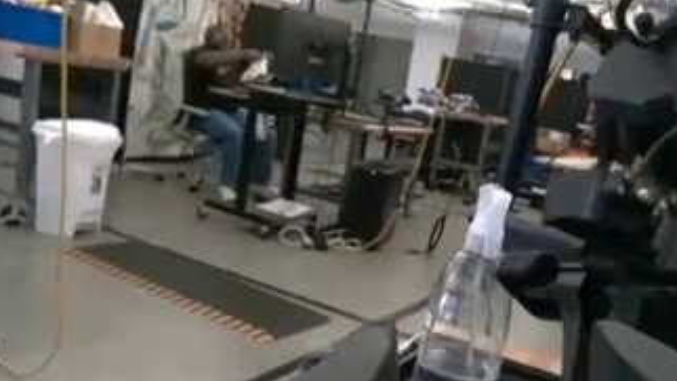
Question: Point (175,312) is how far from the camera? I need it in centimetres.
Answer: 312.9 cm

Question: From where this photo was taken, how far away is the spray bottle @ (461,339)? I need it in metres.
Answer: 0.583 m

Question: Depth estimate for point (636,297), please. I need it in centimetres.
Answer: 37.2 cm

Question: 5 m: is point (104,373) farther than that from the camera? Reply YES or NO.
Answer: NO

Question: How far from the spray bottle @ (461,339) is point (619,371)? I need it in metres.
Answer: 0.513 m

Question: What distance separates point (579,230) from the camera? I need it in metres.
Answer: 0.400 m

